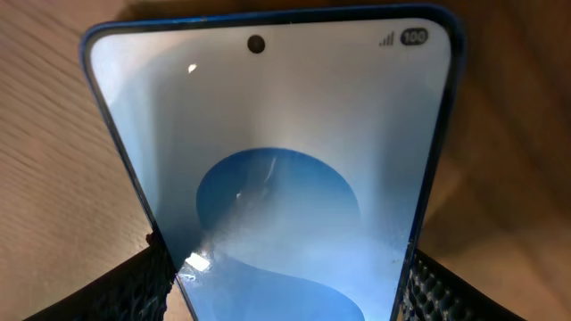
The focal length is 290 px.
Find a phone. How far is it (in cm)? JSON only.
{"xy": [277, 110], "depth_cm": 6.1}
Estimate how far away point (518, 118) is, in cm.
6.8
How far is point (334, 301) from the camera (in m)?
0.094
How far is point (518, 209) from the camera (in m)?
0.083
